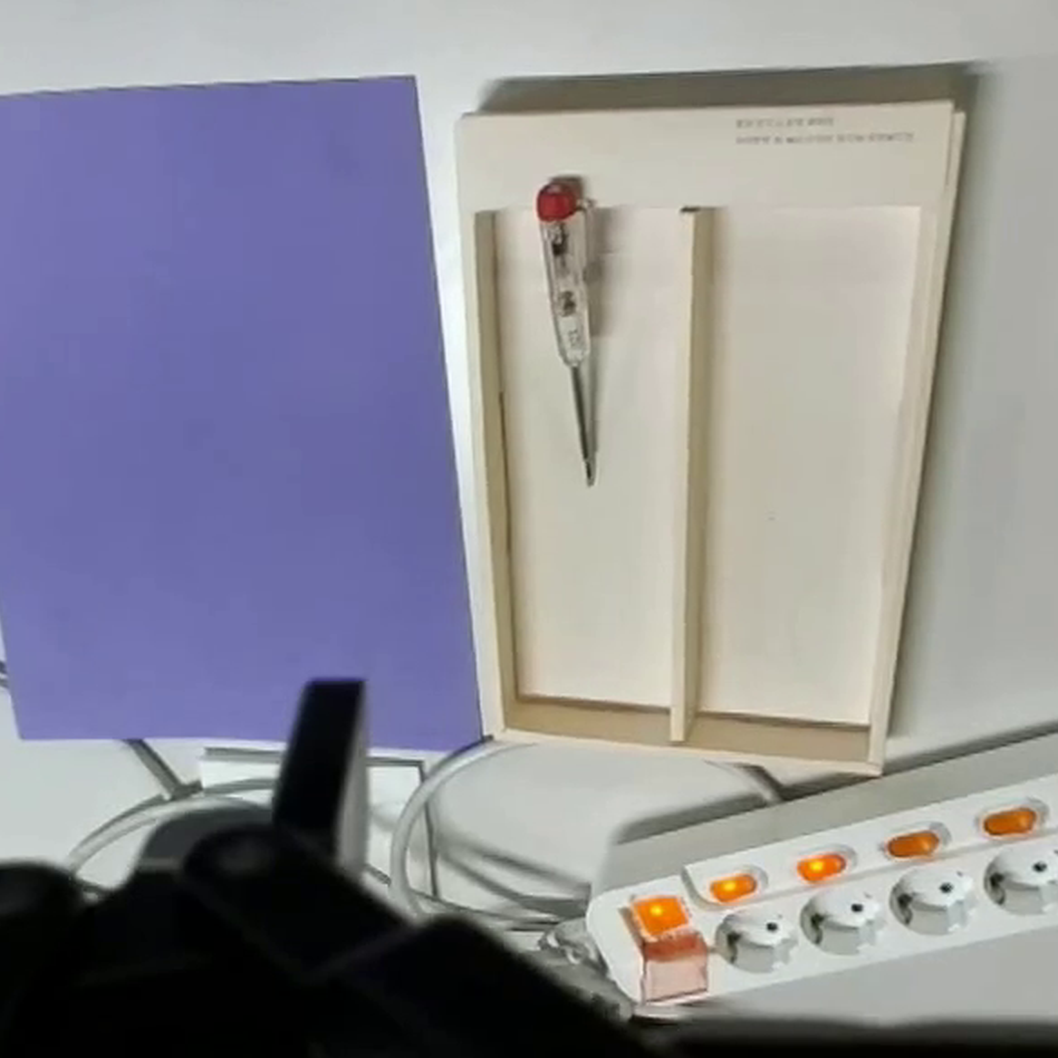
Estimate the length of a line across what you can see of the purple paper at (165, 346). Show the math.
True size ≈ 32.7 cm
Edge pixels: (139, 89), (205, 737)
Size in pixels = √((205 − 139)² + (737 − 89)²) = 651 px
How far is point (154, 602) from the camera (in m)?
0.68
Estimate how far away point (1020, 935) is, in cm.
66.8
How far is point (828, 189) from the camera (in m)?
0.50
